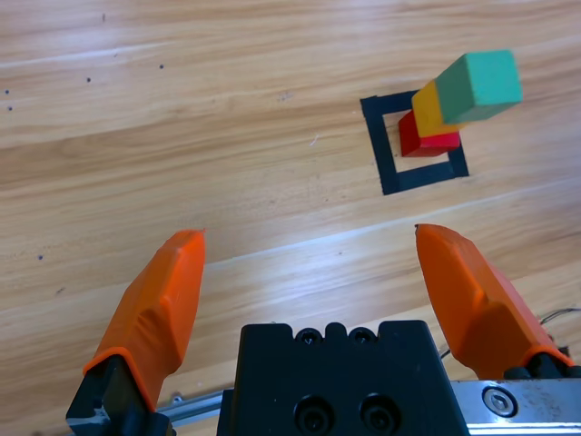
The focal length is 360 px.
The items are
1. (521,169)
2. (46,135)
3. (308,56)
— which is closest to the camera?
(46,135)

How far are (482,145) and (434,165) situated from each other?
6.3 centimetres

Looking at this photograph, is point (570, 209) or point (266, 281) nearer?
point (266, 281)

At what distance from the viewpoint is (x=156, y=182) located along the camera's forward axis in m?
0.331

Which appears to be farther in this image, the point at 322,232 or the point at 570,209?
the point at 570,209

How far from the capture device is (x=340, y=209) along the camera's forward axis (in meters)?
0.356

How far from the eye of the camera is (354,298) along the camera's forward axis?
35.1cm

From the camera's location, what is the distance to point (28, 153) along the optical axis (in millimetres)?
316

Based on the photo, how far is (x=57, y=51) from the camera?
1.072 feet

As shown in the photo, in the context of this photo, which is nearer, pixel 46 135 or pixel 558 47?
pixel 46 135

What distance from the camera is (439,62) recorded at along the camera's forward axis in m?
0.387

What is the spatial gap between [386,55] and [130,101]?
0.264 meters

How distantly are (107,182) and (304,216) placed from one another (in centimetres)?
18.5

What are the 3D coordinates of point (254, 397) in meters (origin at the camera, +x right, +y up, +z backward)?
(-0.006, -0.033, -0.065)

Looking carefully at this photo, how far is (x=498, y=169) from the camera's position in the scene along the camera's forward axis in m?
0.388

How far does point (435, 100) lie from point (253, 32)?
0.625ft

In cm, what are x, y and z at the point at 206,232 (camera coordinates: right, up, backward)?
(-7.8, -1.1, -33.4)

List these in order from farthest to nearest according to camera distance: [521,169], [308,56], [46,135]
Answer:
[521,169], [308,56], [46,135]

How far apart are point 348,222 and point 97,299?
24.2 centimetres

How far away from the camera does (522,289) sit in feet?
1.246

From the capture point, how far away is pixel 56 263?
0.312 metres

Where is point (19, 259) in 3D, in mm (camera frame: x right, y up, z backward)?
(-235, -34, -307)

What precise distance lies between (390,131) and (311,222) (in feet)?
0.422
